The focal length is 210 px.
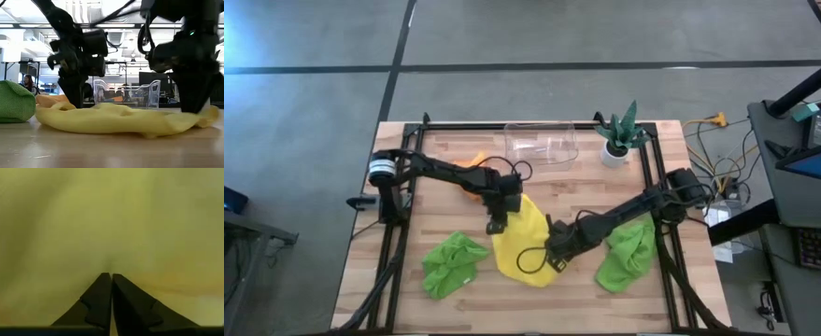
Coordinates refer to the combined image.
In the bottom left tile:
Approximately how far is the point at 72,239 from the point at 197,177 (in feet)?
0.31

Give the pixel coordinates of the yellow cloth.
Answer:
(109,264)

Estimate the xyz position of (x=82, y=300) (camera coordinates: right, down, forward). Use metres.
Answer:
(-0.010, 0.017, 0.074)

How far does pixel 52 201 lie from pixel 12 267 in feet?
0.12

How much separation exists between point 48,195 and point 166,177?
7.5cm

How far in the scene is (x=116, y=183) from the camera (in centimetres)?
12.0

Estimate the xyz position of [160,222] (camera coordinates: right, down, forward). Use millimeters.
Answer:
(30, -19, 137)

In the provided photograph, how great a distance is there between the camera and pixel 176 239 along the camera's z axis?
144 mm

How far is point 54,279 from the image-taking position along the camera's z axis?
0.358 ft

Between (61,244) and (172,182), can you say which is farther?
(172,182)

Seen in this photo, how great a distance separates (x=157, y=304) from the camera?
73 millimetres

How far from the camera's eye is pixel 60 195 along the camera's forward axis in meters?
0.11

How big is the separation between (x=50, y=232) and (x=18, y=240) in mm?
16

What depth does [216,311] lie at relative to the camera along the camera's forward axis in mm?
158

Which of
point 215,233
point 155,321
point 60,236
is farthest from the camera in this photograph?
point 215,233

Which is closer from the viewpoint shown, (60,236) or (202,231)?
(60,236)

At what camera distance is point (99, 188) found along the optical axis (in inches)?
4.57

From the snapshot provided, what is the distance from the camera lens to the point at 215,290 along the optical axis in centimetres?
15.8
